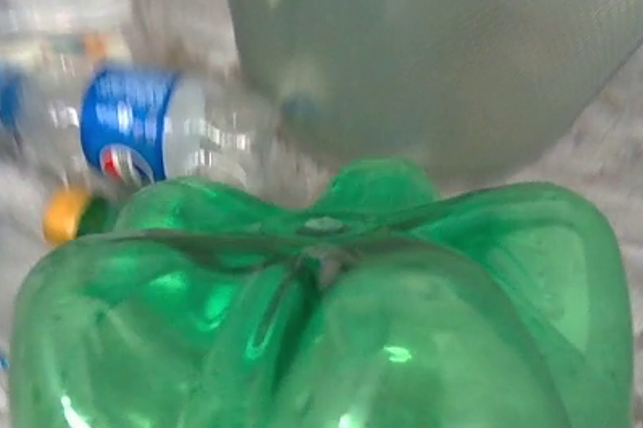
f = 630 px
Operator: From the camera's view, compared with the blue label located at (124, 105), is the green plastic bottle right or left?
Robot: Right
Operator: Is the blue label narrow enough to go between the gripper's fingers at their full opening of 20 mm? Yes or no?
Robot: No
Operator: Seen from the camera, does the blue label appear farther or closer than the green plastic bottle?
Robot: Farther
